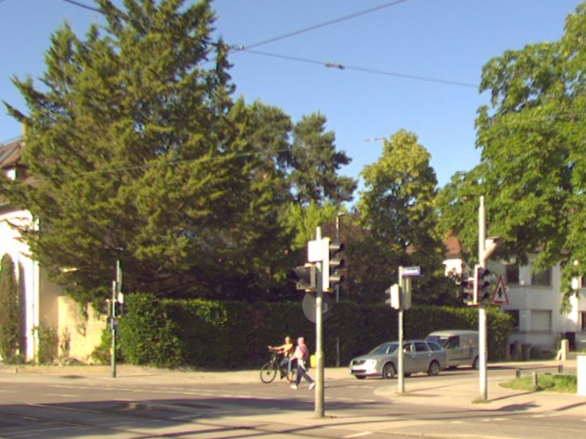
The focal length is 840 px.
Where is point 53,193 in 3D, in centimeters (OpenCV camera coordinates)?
(-904, -89, 3289)

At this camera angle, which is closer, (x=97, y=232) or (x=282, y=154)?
(x=97, y=232)

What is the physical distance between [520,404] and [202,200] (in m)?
18.0

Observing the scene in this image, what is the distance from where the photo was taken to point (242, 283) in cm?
3872

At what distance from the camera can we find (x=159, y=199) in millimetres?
31805

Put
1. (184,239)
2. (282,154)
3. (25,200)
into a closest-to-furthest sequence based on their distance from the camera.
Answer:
1. (25,200)
2. (184,239)
3. (282,154)

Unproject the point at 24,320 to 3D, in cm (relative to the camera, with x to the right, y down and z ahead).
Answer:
(-1225, 457, 3901)

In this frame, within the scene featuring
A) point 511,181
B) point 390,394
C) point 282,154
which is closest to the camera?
point 390,394

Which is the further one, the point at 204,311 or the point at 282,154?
the point at 282,154

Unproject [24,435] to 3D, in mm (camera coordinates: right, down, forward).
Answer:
(-3993, 3139, 12493)

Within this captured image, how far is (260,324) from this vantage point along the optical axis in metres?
36.0

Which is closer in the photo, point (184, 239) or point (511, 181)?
point (511, 181)

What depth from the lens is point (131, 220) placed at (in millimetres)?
36820

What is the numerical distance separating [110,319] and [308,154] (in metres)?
32.6

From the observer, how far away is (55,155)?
36014 mm

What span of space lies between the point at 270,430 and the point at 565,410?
7.78 metres

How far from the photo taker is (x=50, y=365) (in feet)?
112

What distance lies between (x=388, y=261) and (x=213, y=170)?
48.7 ft

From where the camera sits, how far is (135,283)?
1634 inches

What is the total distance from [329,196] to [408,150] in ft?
61.7

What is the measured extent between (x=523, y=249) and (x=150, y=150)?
48.9 feet

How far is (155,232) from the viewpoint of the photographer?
32207 mm

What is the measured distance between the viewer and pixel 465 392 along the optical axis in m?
21.5
